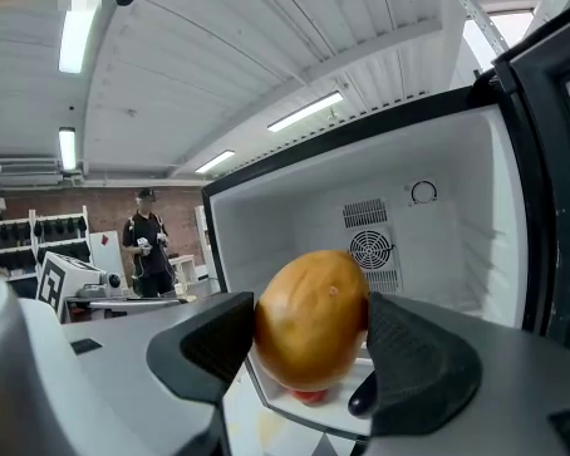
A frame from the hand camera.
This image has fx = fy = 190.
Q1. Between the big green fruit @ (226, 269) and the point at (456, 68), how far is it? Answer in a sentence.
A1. I can't spot any big green fruit.

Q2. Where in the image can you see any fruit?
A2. (311, 318)

